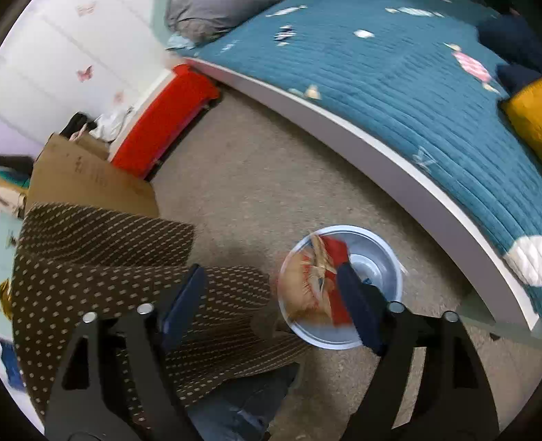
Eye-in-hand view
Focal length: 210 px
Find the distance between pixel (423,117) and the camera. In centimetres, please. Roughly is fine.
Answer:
roughly 21 centimetres
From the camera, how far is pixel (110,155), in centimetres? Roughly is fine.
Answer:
roughly 101 centimetres
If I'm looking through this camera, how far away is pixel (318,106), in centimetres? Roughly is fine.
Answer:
roughly 33 centimetres
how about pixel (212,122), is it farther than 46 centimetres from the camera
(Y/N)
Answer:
Y
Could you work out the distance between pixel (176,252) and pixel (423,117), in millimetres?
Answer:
roughly 453 millimetres
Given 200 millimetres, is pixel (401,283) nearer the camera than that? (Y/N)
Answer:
N
